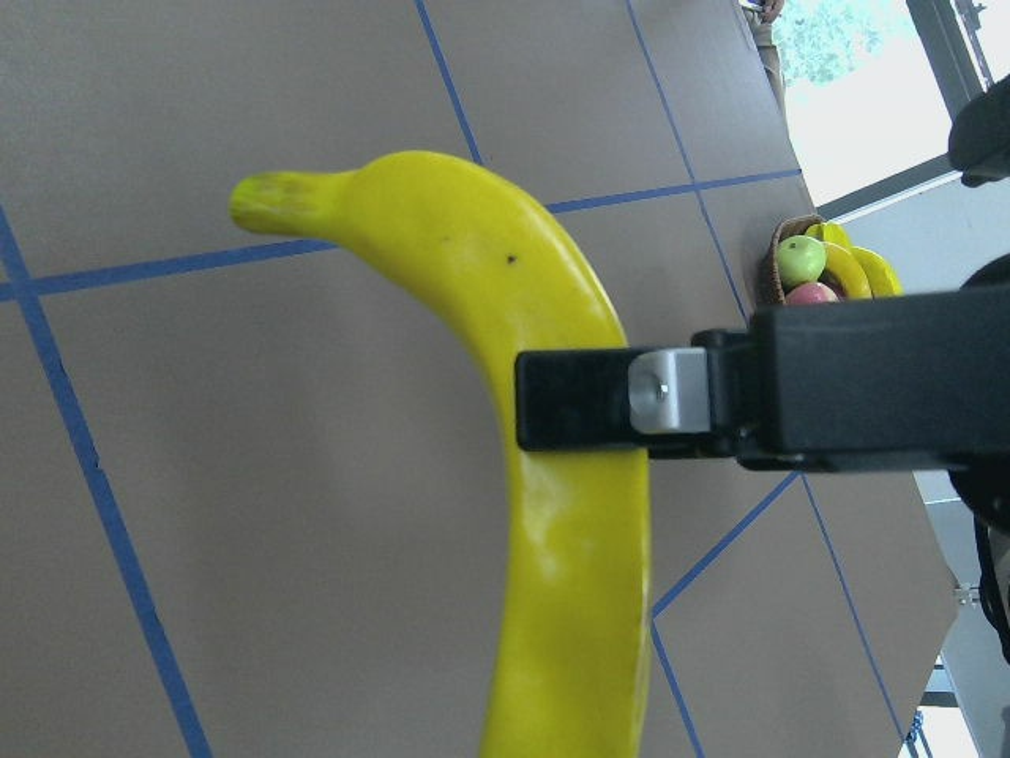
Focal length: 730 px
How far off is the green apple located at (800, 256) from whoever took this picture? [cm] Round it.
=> Approx. 100 centimeters.
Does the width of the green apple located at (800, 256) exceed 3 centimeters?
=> Yes.
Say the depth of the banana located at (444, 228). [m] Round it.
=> Approx. 0.22 meters.
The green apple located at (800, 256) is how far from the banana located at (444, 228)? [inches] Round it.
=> Approx. 35 inches.
